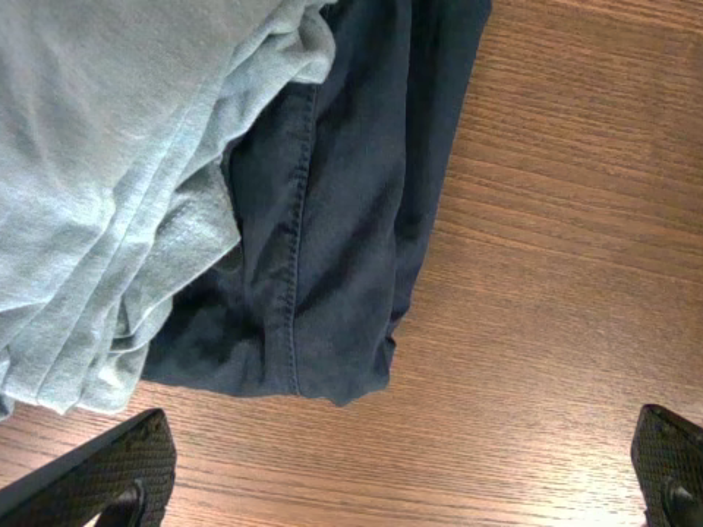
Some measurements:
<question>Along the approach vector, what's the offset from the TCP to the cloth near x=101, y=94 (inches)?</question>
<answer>2in</answer>
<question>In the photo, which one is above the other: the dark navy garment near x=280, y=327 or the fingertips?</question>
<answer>the dark navy garment near x=280, y=327</answer>
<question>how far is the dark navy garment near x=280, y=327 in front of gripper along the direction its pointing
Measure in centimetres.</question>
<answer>8cm</answer>
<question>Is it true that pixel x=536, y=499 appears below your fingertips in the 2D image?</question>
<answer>yes</answer>
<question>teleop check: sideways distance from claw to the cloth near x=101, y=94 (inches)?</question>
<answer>3in to the left</answer>
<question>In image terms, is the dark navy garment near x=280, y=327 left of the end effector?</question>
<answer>yes</answer>
